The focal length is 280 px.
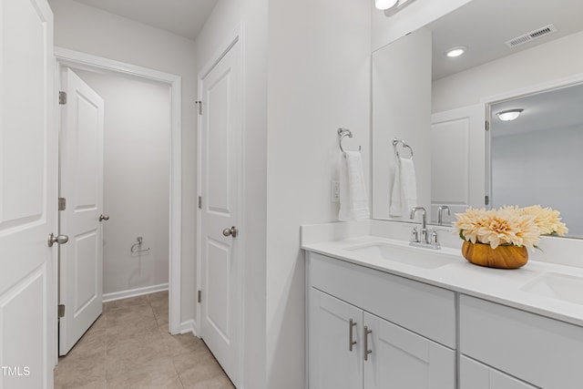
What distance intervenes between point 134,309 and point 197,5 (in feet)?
8.85

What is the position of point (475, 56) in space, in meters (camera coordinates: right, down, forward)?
(0.86, -0.65, 1.31)

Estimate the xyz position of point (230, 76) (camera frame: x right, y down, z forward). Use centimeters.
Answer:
(-37, -72, 171)

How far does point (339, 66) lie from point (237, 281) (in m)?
1.35

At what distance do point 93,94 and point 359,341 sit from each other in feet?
8.93

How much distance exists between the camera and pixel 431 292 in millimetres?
884

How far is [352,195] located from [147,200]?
2.59m

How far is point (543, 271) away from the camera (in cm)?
96

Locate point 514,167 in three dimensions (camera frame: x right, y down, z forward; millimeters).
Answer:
(934, -115, 1174)

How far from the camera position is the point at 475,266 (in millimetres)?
1043

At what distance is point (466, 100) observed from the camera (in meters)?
1.35

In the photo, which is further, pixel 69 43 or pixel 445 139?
pixel 69 43

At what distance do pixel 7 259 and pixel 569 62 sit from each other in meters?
2.08

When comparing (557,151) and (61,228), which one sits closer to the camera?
(557,151)

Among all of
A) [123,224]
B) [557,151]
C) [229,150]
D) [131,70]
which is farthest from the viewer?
[123,224]

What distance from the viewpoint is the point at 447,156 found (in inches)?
55.6

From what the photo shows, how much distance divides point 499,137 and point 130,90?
3.34 meters

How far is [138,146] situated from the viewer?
310 centimetres

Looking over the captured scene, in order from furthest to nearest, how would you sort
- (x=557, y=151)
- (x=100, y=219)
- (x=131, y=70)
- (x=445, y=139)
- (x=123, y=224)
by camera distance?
(x=123, y=224) → (x=100, y=219) → (x=131, y=70) → (x=445, y=139) → (x=557, y=151)

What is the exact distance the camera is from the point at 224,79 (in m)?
1.82

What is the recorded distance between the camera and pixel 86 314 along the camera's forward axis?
2232 millimetres

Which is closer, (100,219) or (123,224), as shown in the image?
(100,219)

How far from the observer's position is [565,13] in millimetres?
1057
